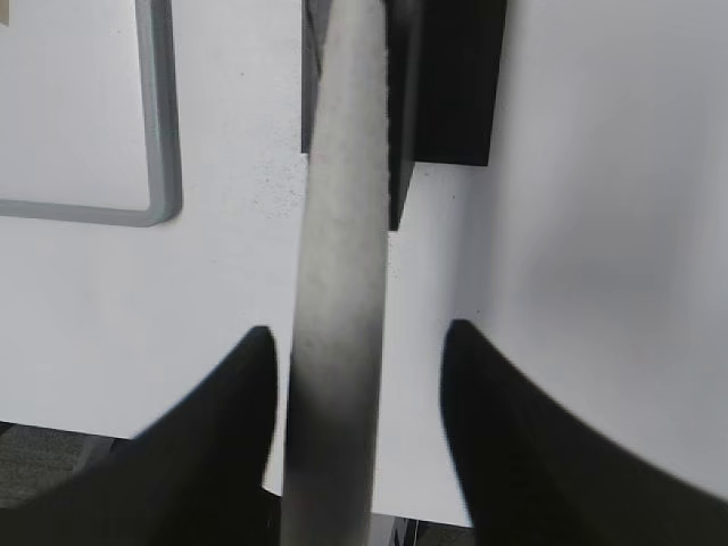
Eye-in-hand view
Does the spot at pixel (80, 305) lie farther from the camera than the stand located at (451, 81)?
Yes.
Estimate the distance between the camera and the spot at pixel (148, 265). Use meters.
0.266
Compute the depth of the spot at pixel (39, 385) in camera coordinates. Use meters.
0.295
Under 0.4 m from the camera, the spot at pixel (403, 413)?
Yes.
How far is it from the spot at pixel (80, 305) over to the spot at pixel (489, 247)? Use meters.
0.199
